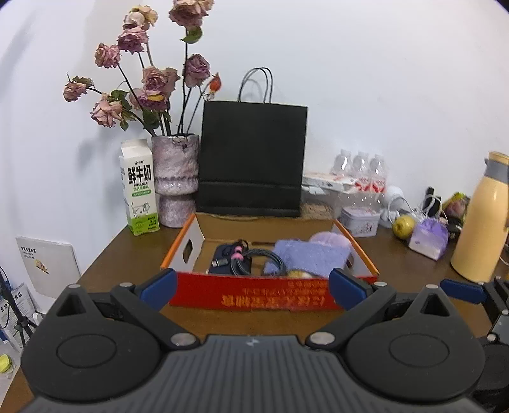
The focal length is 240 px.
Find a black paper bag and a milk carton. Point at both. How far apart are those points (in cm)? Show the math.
Black paper bag: at (252, 158), depth ~ 56.1 cm
Milk carton: at (139, 187), depth ~ 52.1 cm
Difference in the image plane ~ 28.1 cm
Depth difference = 56.1 - 52.1 = 4.0 cm
Distance = sqrt(difference in the image plane**2 + depth difference**2) = sqrt(28.1**2 + 4.0**2) = 28.4 cm
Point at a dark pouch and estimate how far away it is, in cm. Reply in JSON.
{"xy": [222, 254], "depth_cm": 42.0}
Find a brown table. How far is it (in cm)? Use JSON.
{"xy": [127, 254], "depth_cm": 46.4}
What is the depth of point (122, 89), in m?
0.57
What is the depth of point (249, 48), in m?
0.56
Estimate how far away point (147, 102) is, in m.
0.42
